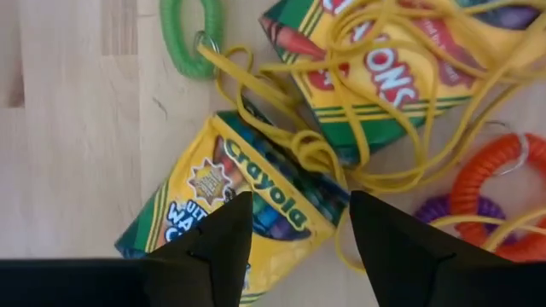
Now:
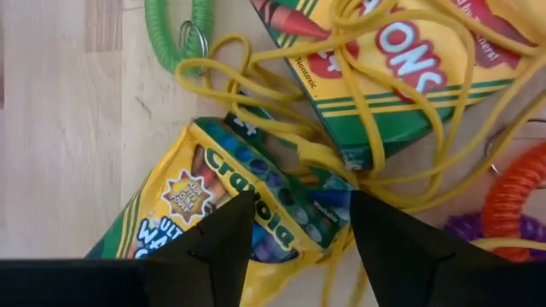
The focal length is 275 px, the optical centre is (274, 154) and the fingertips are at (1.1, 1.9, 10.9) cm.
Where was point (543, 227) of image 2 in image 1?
[495, 205]
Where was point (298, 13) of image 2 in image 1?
[300, 34]
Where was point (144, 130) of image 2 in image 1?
[161, 128]
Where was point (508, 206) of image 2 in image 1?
[470, 190]
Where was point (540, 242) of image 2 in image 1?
[493, 217]
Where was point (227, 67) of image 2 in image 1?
[237, 74]
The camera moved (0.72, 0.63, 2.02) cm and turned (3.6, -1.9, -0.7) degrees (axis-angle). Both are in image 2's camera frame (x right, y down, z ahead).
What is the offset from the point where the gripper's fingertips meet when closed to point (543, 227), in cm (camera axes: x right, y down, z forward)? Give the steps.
In image 1: (495, 205)
Lens distortion: small
With the camera's turn undone = (495, 205) rotated by (-3.6, 1.9, 0.7) degrees = (513, 228)
Parallax in x = 513 − 543 = -30 px
Pixels from centre = 513 − 274 = 239 px
Depth = (focal length × move right − pixels from centre × move ahead) ÷ parallax = (275 × 0.72 − 239 × 2.02) ÷ (-30) = (198 − 482.78) ÷ (-30) = -284.78 ÷ (-30) = 9.5 cm
Right of the camera = (x − centre x) × depth ÷ focal length = (543 − 274) × 9.5 ÷ 275 = 9.3 cm
Down from the camera = (y − centre y) × depth ÷ focal length = (227 − 154) × 9.5 ÷ 275 = 2.5 cm
From the fingertips = (right, down, depth) − fingertips = (9.3, 2.5, 9.5) − (1.1, 1.9, 10.9) = (8.2, 0.6, -1.4) cm
Is that point where the fingertips would close? no
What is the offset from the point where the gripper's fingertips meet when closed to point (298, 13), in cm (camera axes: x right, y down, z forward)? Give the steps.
In image 1: (300, 34)
Lens distortion: small
With the camera's turn undone = (300, 34) rotated by (-3.6, 1.9, 0.7) degrees = (310, 54)
Parallax in y = 54 − 13 = 41 px
Pixels from centre = 54 − 154 = -100 px
Depth = (focal length × move down − pixels from centre × move ahead) ÷ parallax = (275 × 0.63 − (-100) × 2.02) ÷ 41 = (173.25 − (-202)) ÷ 41 = 375.25 ÷ 41 = 9.2 cm
Right of the camera = (x − centre x) × depth ÷ focal length = (298 − 274) × 9.2 ÷ 275 = 0.8 cm
Down from the camera = (y − centre y) × depth ÷ focal length = (13 − 154) × 9.2 ÷ 275 = -4.7 cm
From the fingertips = (right, down, depth) − fingertips = (0.8, -4.7, 9.2) − (1.1, 1.9, 10.9) = (-0.3, -6.6, -1.7) cm
Is that point where the fingertips would close? no
